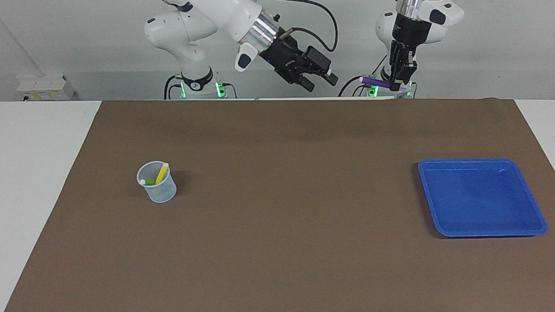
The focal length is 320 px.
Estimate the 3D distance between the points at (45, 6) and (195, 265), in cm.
152.1
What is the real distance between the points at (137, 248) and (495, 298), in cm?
96.4
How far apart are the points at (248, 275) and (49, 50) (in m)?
1.716
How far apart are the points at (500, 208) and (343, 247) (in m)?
0.504
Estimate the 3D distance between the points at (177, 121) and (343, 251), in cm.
73.8
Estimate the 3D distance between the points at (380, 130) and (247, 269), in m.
0.659
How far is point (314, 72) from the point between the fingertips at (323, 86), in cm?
7.3
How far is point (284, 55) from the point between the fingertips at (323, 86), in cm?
13.6
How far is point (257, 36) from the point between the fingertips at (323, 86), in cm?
20.2
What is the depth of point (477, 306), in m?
0.823
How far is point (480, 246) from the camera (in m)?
0.916
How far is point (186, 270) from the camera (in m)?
0.867
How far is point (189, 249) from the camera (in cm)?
89.9
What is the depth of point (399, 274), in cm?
87.0
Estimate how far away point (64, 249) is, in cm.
89.2
